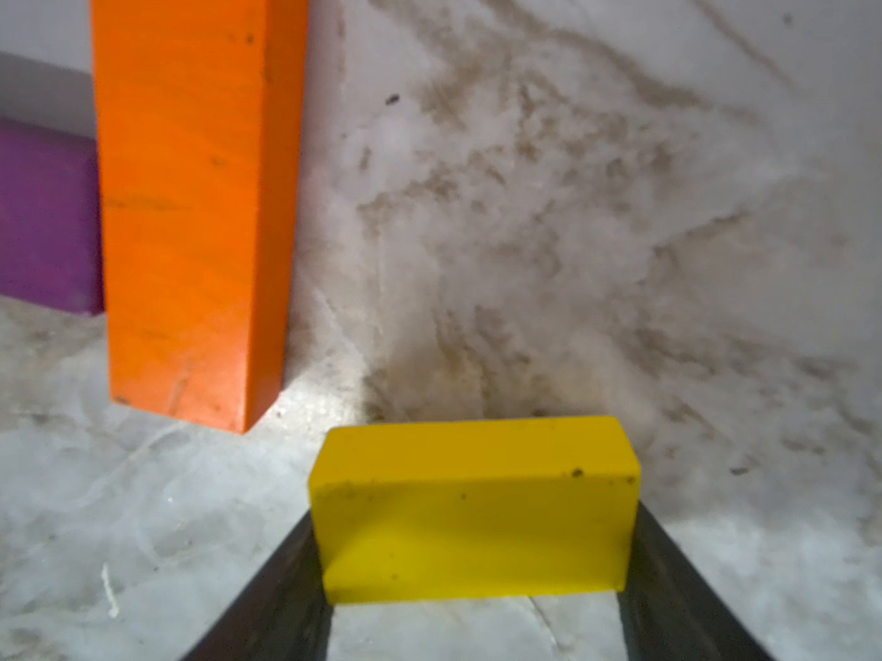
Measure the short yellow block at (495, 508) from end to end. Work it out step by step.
Real size ≈ 6.0 cm
Endpoints: (313, 516), (637, 503)
Apparent size = √((637 − 313)² + (516 − 503)²) = 324 px
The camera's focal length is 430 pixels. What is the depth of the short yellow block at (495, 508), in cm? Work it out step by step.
Depth = focal length × real size ÷ apparent size = 430 × 6.0 ÷ 324 = 8.0 cm
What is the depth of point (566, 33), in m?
0.07
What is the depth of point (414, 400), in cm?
9.6
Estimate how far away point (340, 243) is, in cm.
8.8
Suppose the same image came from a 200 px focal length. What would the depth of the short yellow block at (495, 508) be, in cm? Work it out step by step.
Depth = focal length × real size ÷ apparent size = 200 × 6.0 ÷ 324 = 3.7 cm
